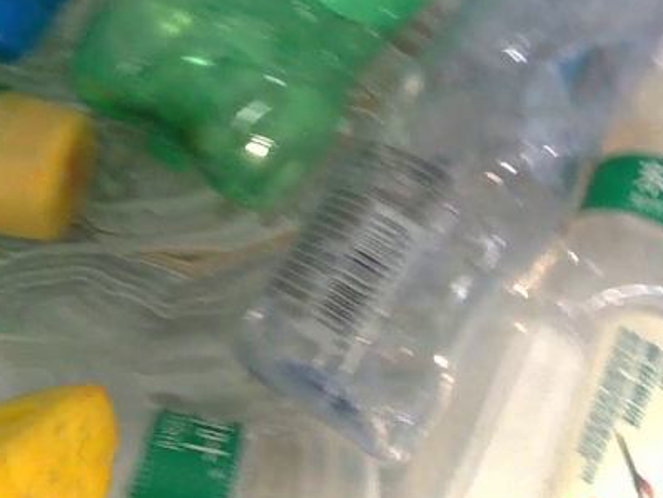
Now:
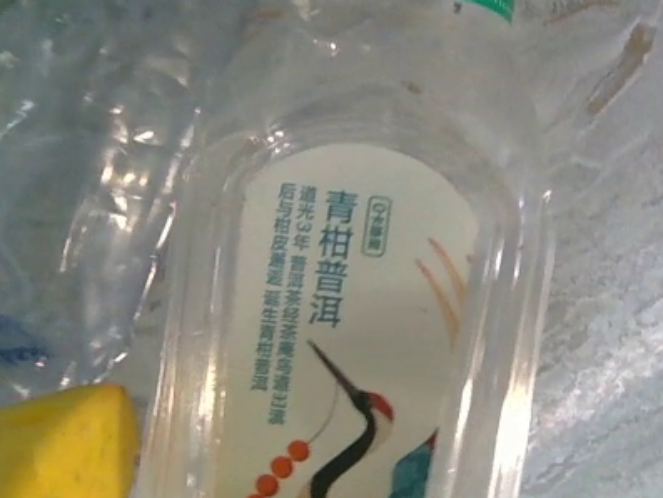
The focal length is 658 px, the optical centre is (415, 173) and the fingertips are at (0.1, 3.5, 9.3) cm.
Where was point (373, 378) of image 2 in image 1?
[648, 470]
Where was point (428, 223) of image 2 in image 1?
out of view
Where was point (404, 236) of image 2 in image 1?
out of view
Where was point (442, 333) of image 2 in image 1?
out of view
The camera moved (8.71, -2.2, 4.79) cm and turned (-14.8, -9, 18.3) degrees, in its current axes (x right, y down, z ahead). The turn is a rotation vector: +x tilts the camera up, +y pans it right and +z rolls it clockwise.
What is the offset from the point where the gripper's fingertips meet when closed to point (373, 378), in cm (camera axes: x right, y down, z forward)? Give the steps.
In image 1: (648, 470)
Lens distortion: small
Without the rotation = (648, 470) rotated by (14.8, 9, -18.3) degrees = (809, 197)
Parallax in x = 809 − 373 = 436 px
Pixels from centre = 809 − 415 = 394 px
Depth = (focal length × move right − pixels from centre × move ahead) / parallax = (658 × 8.71 − 394 × 4.79) / 436 = (5731.18 − 1887.26) / 436 = 3843.92 / 436 = 8.8 cm
Right of the camera = (x − centre x) × depth / focal length = (373 − 415) × 8.8 / 658 = -0.6 cm
Down from the camera = (y − centre y) × depth / focal length = (378 − 173) × 8.8 / 658 = 2.7 cm
From the fingertips = (right, down, depth) − fingertips = (-0.6, 2.7, 8.8) − (0.1, 3.5, 9.3) = (-0.7, -0.8, -0.5) cm
If I closed now, would that point be between the fingertips? yes
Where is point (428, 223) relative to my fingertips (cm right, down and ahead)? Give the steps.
In image 1: out of view, so can't triangulate
Depth ≈ 8.7 cm
Right of the camera = (x − centre x) × depth / focal length = (428 − 415) × 8.7 / 658 = 0.2 cm
Down from the camera = (y − centre y) × depth / focal length = (223 − 173) × 8.7 / 658 = 0.7 cm
From the fingertips = (right, down, depth) − fingertips = (0.2, 0.7, 8.7) − (0.1, 3.5, 9.3) = (0.1, -2.8, -0.6) cm
If I closed now, would that point be between the fingertips? no
